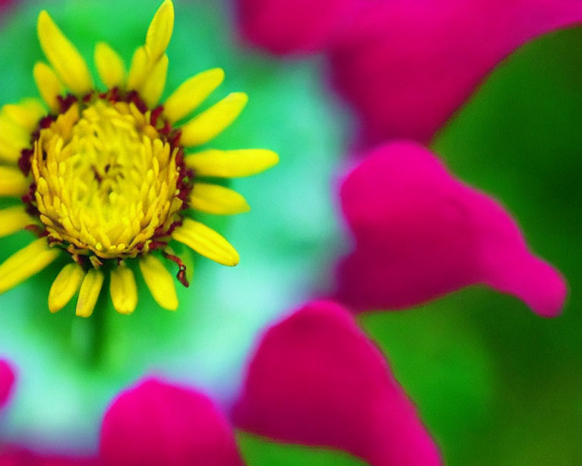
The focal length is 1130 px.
Can I get the width of the yellow flower center in mm? Answer in JSON.
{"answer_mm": 15}

Along the viewing direction, how far away is the yellow petal at [231, 162] in mm? Answer in JSON.
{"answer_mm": 111}

